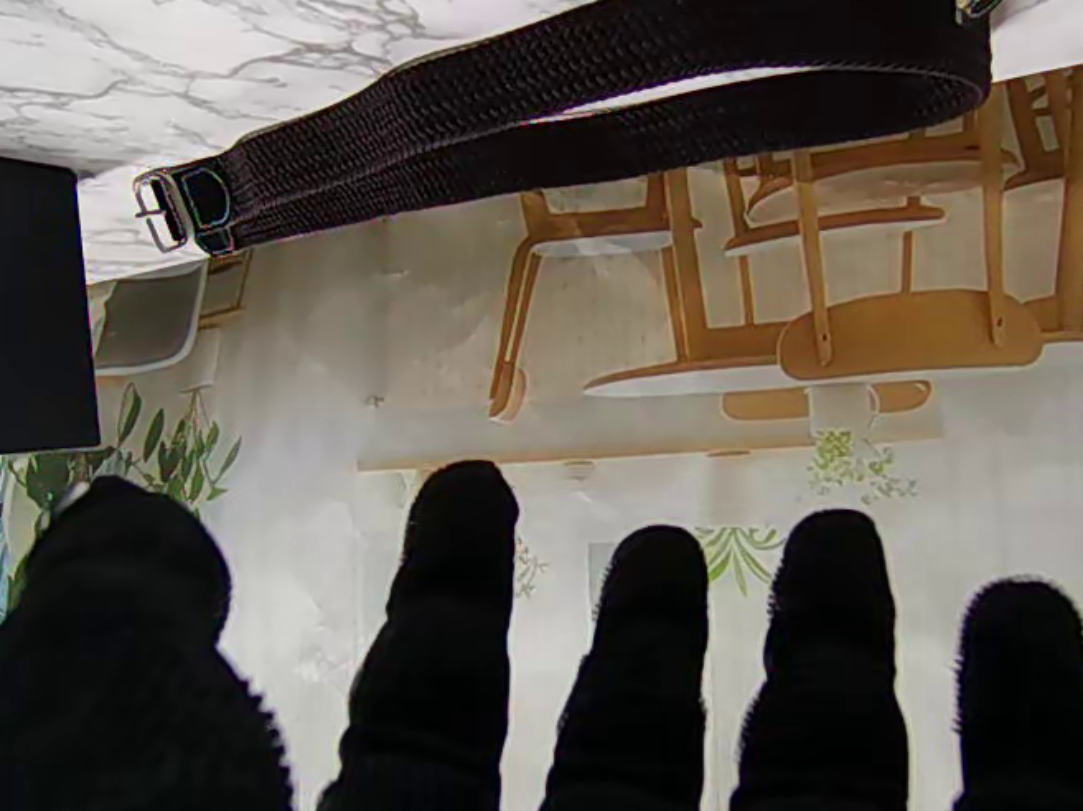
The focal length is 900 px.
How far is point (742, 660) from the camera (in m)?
0.669
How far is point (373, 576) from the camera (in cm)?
79.8
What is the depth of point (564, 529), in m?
0.726
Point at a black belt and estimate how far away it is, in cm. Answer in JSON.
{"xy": [472, 126], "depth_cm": 36.3}
